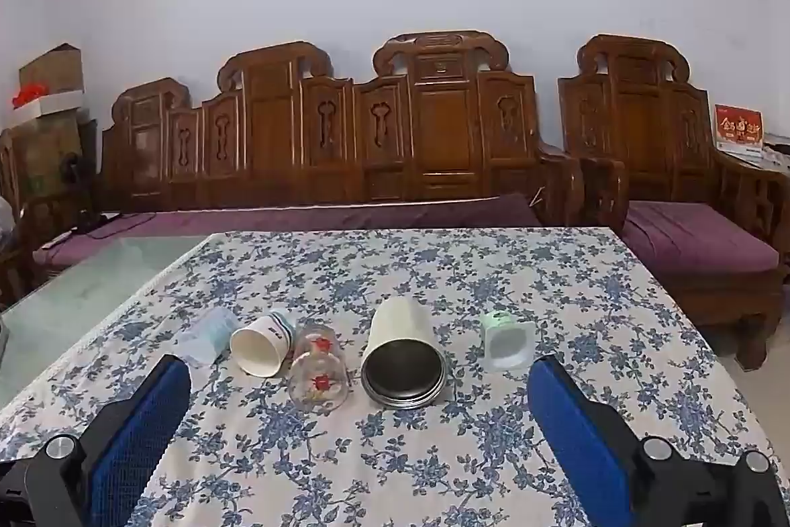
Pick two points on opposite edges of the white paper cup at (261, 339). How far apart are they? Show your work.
Physical size ~ 6.7 cm
Edges: (251, 322), (279, 369)
Size in the image = sqrt((279 - 251)**2 + (369 - 322)**2) = 55 px
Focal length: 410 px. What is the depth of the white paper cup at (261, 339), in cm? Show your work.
Depth = focal length * physical size / size in the image = 410 * 6.7 / 55 = 49.9 cm
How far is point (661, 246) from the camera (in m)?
0.88
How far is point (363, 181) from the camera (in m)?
1.58
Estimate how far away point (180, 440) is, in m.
0.39
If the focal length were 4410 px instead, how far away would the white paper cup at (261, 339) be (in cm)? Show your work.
Depth = focal length * physical size / size in the image = 4410 * 6.7 / 55 = 537.2 cm
